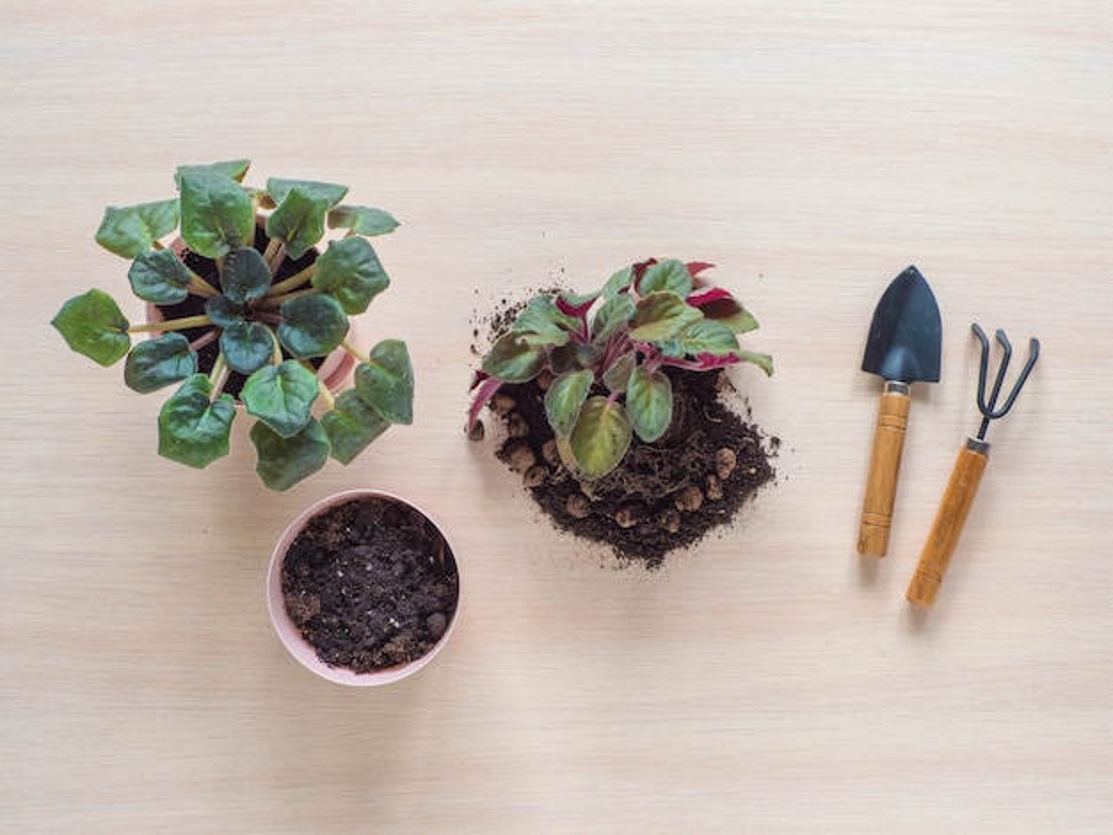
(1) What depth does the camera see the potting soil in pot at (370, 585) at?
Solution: Maybe 1068 mm.
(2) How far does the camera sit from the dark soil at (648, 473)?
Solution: Roughly 1080 mm from the viewpoint.
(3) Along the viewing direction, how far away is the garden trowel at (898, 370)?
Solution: About 1098 mm from the camera.
